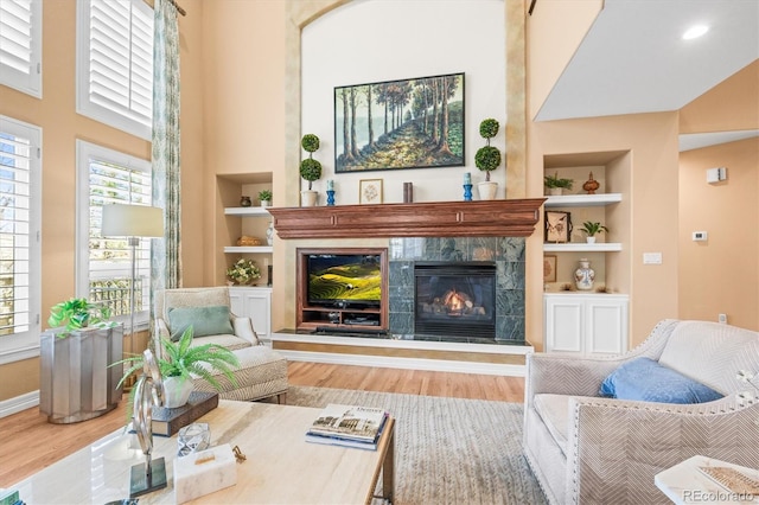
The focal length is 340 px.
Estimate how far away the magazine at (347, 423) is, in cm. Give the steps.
Endpoints: (316, 418), (382, 426)
True span ≈ 28.5 cm
Span in the image = √((382 − 316)² + (426 − 418)²) = 66 px
Distance = focal length × true span ÷ span in the image = 340 × 28.5 ÷ 66 = 146.8 cm
